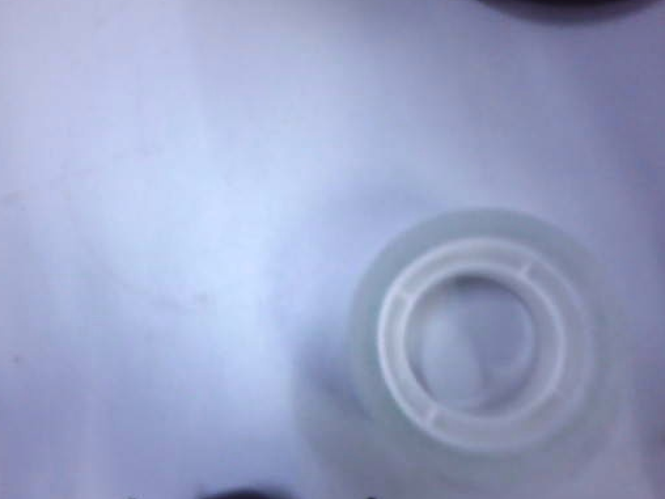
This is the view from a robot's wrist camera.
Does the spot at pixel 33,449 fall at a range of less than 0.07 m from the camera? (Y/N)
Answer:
N
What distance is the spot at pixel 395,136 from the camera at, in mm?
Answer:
The spot at pixel 395,136 sits about 129 mm away.
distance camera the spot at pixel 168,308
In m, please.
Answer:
0.127 m, roughly.
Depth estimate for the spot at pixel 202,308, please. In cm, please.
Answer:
The depth is 12.6 cm.
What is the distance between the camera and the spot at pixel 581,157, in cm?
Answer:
Maybe 12.5 cm.
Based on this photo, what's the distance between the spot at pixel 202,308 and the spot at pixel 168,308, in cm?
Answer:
Close to 0.8 cm.
